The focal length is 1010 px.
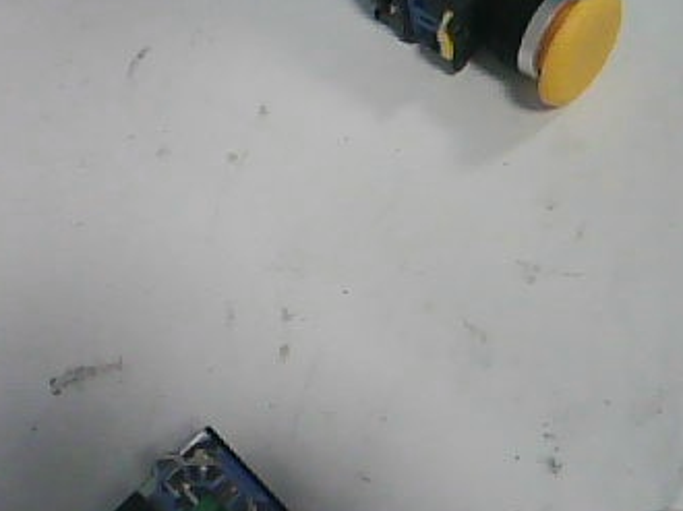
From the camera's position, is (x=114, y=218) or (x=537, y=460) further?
(x=114, y=218)

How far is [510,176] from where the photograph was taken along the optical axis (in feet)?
1.03

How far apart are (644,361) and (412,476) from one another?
0.240 feet

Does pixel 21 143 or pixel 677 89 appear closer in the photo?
pixel 677 89

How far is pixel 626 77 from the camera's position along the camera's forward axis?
1.061 ft

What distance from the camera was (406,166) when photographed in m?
0.32

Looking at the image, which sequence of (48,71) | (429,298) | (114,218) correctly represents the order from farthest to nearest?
(48,71)
(114,218)
(429,298)

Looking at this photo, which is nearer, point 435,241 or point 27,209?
point 435,241

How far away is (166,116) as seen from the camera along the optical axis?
34.5 cm

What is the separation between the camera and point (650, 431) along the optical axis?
0.28 metres

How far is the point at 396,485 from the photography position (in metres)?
0.28

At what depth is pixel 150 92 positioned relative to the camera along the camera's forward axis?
1.151 feet

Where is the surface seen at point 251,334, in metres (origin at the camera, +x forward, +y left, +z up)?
(0.308, 0.027, -0.024)

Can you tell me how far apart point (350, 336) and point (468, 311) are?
0.04 meters

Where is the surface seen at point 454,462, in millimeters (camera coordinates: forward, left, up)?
(282, -32, -58)

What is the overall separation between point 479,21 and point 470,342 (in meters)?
0.10

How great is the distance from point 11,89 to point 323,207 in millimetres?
123

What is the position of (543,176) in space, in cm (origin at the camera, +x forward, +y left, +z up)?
(31.4, -6.3, 2.4)

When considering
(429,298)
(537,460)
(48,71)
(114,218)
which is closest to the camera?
(537,460)

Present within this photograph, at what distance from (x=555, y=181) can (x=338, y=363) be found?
88 mm

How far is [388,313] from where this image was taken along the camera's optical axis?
0.996 ft

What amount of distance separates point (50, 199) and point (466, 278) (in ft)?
0.46

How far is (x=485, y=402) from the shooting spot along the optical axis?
0.944ft
